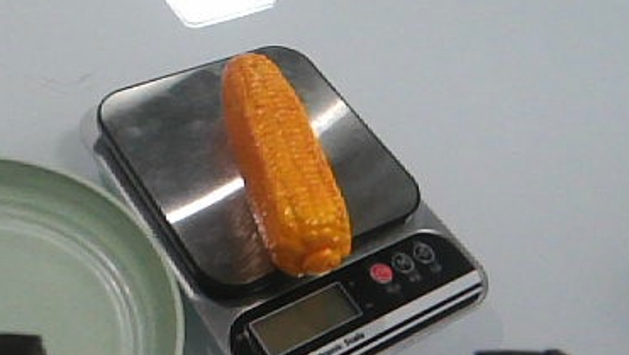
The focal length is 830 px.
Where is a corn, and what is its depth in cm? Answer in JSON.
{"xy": [295, 199], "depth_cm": 37.5}
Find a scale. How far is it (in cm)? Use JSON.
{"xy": [289, 333], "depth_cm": 39.2}
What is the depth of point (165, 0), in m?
0.572
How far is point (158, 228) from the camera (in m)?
0.410
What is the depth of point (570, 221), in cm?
50.4
